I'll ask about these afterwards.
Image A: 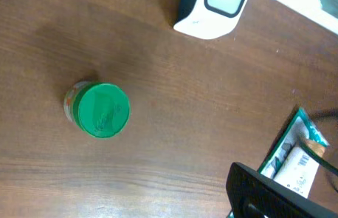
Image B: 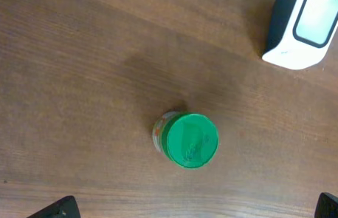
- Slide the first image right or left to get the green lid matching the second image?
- right
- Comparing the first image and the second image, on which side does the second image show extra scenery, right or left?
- left
